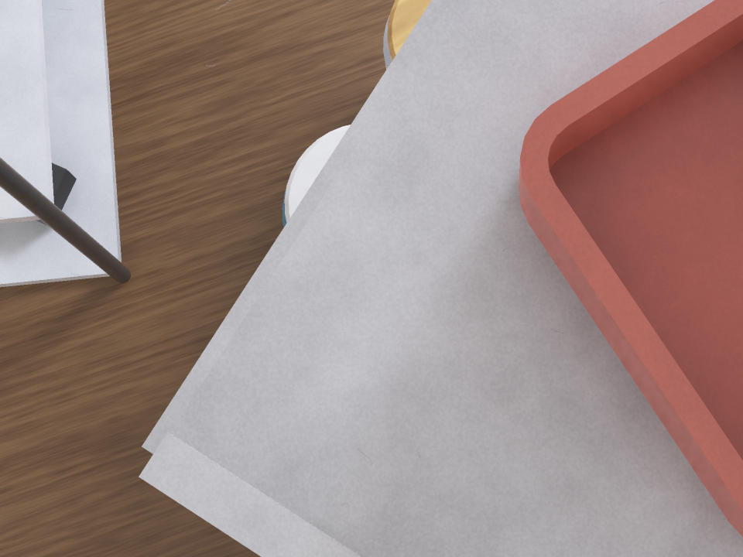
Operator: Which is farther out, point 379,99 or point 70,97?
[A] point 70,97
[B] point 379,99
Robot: [A]
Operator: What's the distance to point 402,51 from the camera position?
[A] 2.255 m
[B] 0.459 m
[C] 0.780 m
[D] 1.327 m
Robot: [B]
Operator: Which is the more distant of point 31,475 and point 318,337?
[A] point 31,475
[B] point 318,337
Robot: [A]
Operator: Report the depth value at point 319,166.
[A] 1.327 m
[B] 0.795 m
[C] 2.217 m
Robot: [B]
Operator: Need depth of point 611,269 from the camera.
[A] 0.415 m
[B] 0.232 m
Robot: [A]
